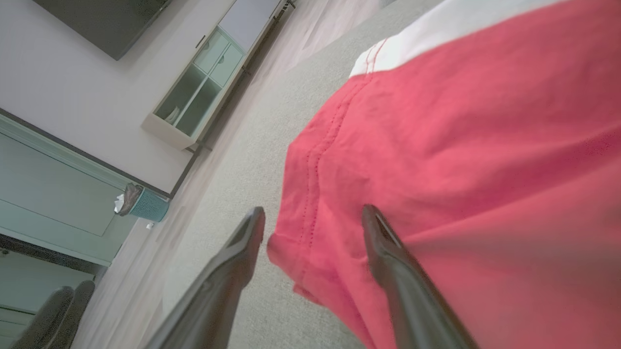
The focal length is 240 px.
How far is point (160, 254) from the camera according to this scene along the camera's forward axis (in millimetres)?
1676

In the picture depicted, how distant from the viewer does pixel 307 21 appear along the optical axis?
209.6 centimetres

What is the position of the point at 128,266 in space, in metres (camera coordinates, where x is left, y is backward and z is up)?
(1.599, -2.018, -0.805)

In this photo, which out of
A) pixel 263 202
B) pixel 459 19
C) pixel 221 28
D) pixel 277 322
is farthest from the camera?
pixel 221 28

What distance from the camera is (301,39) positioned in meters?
1.936

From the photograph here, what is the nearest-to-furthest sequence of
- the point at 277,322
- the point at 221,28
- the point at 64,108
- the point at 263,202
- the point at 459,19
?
the point at 459,19
the point at 277,322
the point at 263,202
the point at 64,108
the point at 221,28

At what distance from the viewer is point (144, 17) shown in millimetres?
2003

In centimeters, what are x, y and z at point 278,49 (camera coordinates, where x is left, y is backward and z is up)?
(28.7, -225.6, 111.4)

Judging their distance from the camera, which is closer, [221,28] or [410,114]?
[410,114]

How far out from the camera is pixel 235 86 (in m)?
2.574

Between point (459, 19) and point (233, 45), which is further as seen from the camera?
point (233, 45)

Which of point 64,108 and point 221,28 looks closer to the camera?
point 64,108

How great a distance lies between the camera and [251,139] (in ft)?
1.239

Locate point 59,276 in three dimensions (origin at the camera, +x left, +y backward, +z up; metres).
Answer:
(2.409, -2.135, -0.971)

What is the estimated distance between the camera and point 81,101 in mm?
1735

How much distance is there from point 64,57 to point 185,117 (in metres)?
0.872

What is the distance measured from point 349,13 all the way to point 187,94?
4.470 ft

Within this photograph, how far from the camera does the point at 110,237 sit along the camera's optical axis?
90.71 inches

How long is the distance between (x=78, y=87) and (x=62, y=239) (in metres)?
1.388

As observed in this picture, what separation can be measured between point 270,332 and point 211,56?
2.363 meters

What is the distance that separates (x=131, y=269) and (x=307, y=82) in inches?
92.02

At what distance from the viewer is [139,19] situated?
1979mm

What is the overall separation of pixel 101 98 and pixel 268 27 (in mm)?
1640
